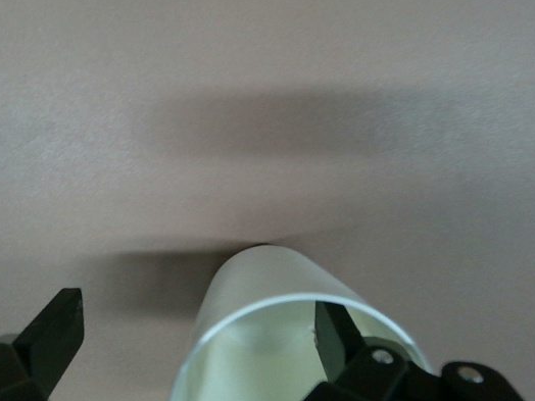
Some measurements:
[request] Verify: TCP axis passes within 2 cm of the white cup. Answer in JSON.
[reply] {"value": false}
[request] What advance is still needed to bring the fingertips level with the white cup in centimeters? A rough figure will do. Answer in JSON.
[reply] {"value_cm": 3}
